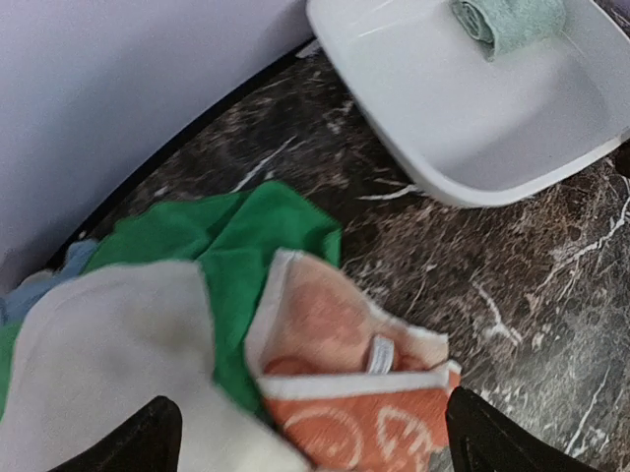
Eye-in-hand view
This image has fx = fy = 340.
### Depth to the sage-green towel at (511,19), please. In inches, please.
11.0in

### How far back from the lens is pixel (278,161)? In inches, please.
12.3in

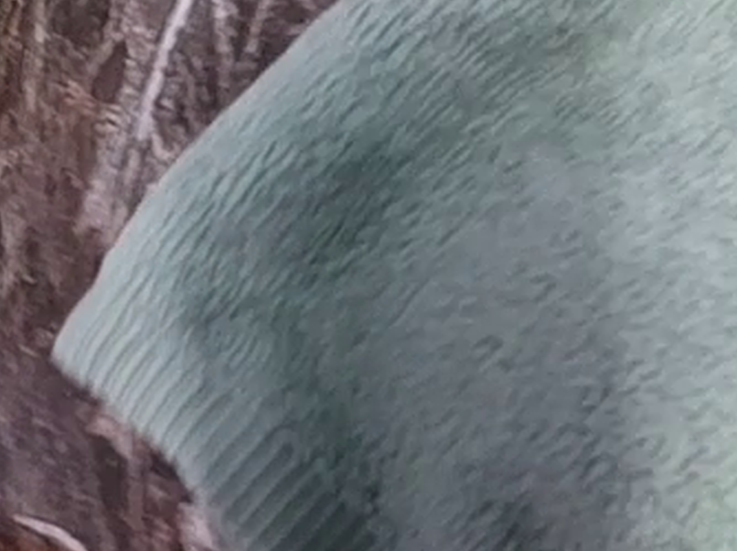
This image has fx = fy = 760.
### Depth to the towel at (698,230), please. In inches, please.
3.6in

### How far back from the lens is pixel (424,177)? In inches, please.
4.4in

